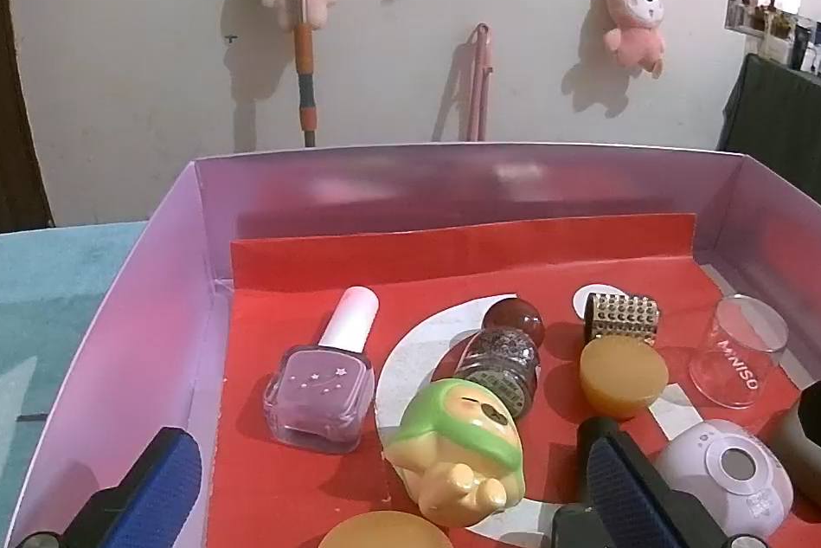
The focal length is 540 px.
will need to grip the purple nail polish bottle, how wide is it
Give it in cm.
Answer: Somewhere near 3.4cm.
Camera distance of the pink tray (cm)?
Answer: I'd estimate 16.6cm.
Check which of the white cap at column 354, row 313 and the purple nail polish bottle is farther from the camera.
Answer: My answer is the white cap.
